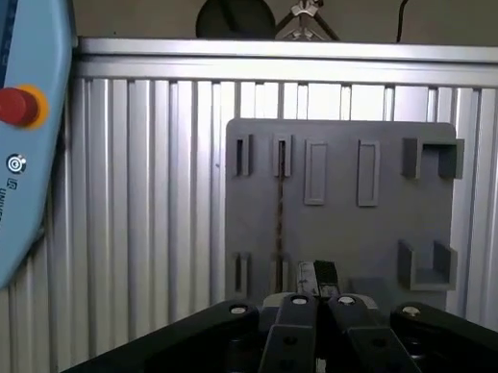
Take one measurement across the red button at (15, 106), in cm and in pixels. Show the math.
Real span ≈ 2.8 cm
Edge pixels: (10, 123), (21, 89)
Span in pixels = √((21 − 10)² + (123 − 89)²) = 36 px
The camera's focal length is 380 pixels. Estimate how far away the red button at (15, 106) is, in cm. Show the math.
Depth = focal length × real span ÷ span in pixels = 380 × 2.8 ÷ 36 = 29.6 cm
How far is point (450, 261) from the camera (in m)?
0.313
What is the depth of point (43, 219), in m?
0.360
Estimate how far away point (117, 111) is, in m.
0.351
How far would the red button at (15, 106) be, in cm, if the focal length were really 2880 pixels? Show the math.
Depth = focal length × real span ÷ span in pixels = 2880 × 2.8 ÷ 36 = 224.0 cm
